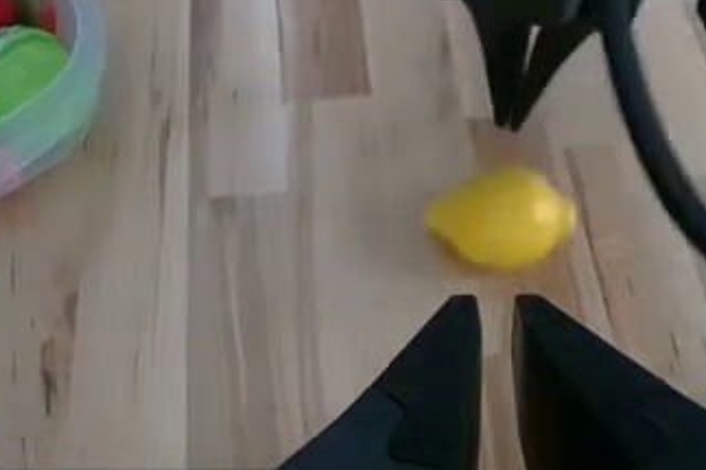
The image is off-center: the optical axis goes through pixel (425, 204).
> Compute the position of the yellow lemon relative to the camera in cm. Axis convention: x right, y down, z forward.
(2.7, 0.6, 29.3)
